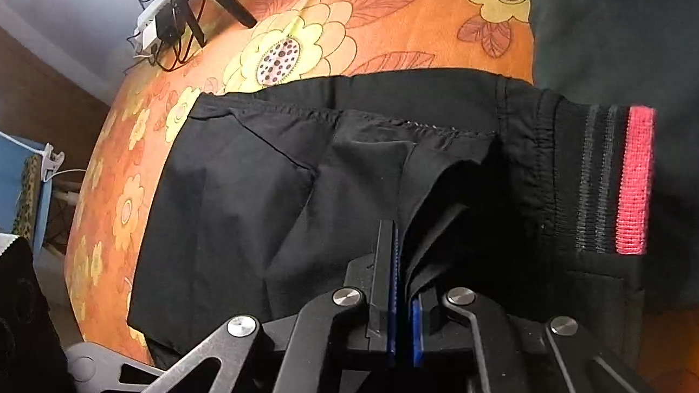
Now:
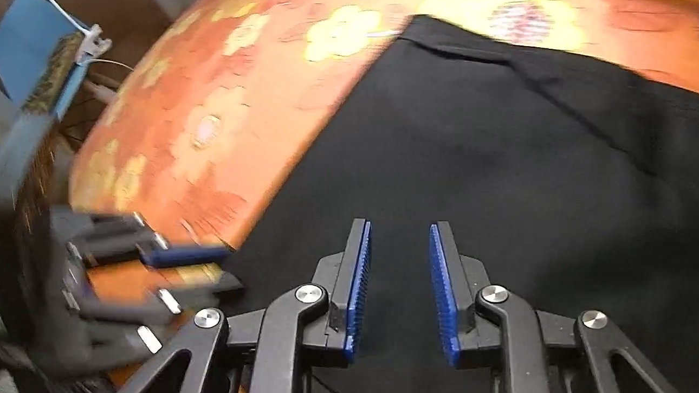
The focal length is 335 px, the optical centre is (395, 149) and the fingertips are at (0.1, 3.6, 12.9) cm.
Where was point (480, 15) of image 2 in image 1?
[252, 68]
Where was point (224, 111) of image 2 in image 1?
[132, 194]
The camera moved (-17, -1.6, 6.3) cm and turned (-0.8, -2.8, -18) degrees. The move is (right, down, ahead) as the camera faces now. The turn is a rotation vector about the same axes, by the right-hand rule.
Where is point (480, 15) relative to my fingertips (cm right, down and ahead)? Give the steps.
In image 1: (252, 68)
Lens distortion: too large to triangulate
Depth ≈ 26.3 cm
Right of the camera ≈ 7.3 cm
Down from the camera ≈ -11.4 cm
Offset = (right, down, depth) - fingertips = (7.3, -11.4, 26.3) - (0.1, 3.6, 12.9) = (7.2, -15.0, 13.4) cm
If I closed now, would that point be between the fingertips? no
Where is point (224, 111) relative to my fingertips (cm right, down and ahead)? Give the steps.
In image 1: (132, 194)
Lens distortion: too large to triangulate
Depth ≈ 30.2 cm
Right of the camera ≈ -17.2 cm
Down from the camera ≈ -3.8 cm
Offset = (right, down, depth) - fingertips = (-17.2, -3.8, 30.2) - (0.1, 3.6, 12.9) = (-17.3, -7.4, 17.3) cm
If I closed now, would that point be between the fingertips? no
